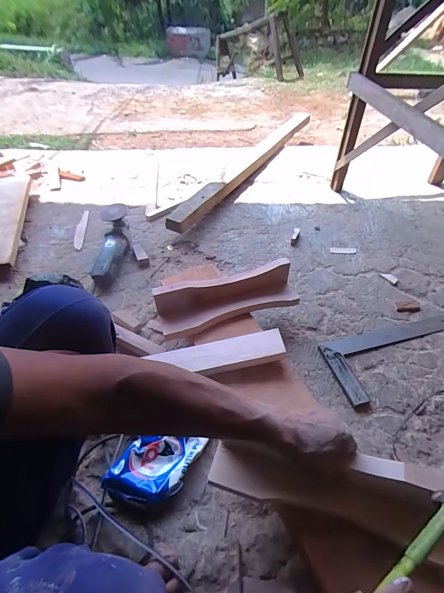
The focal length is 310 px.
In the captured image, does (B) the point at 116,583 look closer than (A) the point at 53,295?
Yes

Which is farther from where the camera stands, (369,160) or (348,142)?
(369,160)

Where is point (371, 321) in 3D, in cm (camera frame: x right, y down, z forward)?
(38.1, 6.4, 79.2)

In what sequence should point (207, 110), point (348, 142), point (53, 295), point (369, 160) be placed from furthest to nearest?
point (207, 110), point (369, 160), point (348, 142), point (53, 295)

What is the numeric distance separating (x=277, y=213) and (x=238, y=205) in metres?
0.150

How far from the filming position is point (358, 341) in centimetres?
74.9

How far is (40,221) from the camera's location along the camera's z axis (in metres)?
1.126

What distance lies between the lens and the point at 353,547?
424 millimetres

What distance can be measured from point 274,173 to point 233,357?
3.334 ft

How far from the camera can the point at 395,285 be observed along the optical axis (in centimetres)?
87.3

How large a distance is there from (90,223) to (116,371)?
0.969 metres

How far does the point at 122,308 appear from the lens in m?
0.843

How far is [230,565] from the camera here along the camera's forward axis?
1.560 ft

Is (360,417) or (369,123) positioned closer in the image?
(360,417)

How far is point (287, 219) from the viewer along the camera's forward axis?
1.122 meters

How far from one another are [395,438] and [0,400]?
640 millimetres

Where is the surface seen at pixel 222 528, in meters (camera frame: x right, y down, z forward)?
(0.001, 0.377, 0.508)

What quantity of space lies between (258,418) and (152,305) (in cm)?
55.8

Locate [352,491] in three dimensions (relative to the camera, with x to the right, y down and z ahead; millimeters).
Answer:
(179, 268, 427)

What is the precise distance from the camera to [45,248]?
3.383 ft

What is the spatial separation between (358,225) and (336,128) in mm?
1328

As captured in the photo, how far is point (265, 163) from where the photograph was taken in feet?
4.569

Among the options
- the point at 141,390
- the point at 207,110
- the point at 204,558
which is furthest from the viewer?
the point at 207,110
